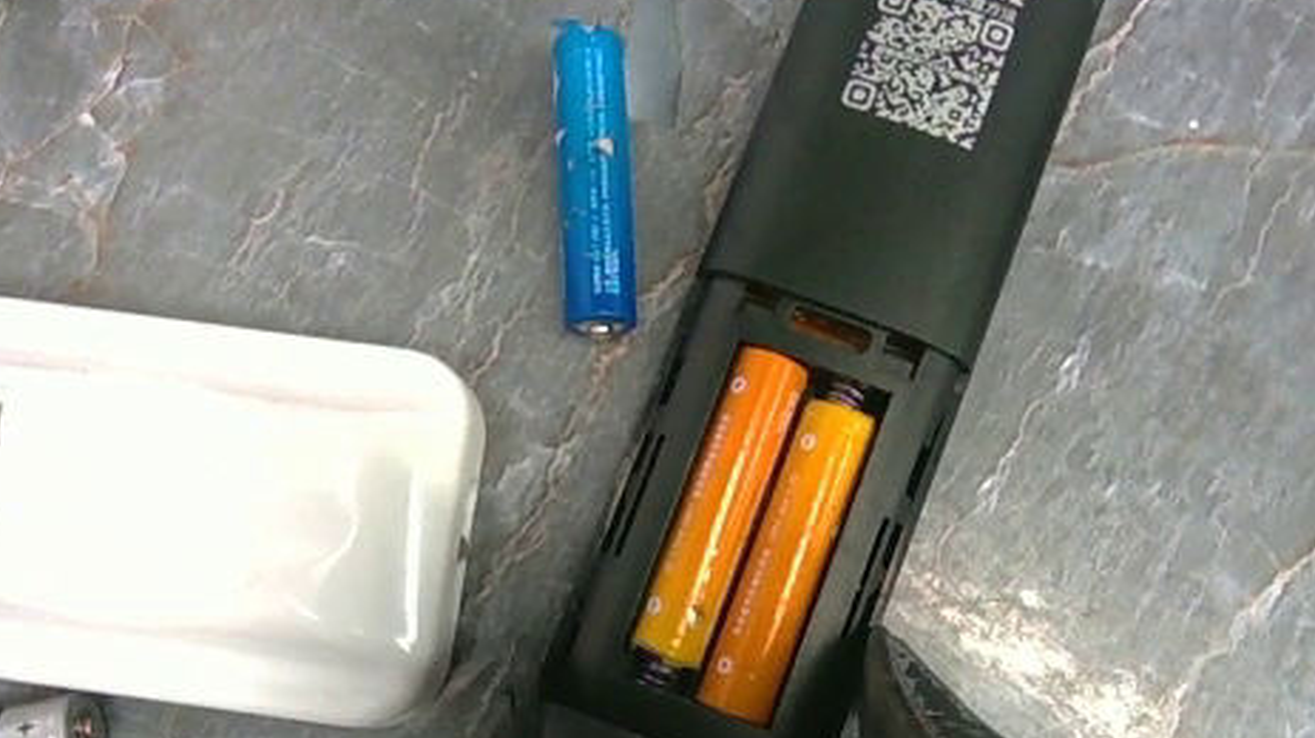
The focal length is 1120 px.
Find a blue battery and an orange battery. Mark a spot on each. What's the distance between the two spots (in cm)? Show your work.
Blue battery: pixel (586, 55), depth ~ 15.3 cm
Orange battery: pixel (751, 659), depth ~ 14.3 cm
Difference across the image ~ 8.5 cm
Depth difference = 15.3 - 14.3 = 1.0 cm
Straight-line distance = sqrt(difference across the image**2 + depth difference**2) = sqrt(8.5**2 + 1.0**2) = 8.6 cm
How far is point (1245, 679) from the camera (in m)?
0.155
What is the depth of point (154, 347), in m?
0.138
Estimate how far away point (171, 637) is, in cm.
13.5
